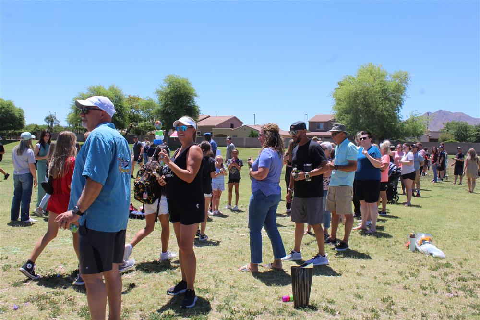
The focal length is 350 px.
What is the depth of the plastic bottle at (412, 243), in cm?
612.9
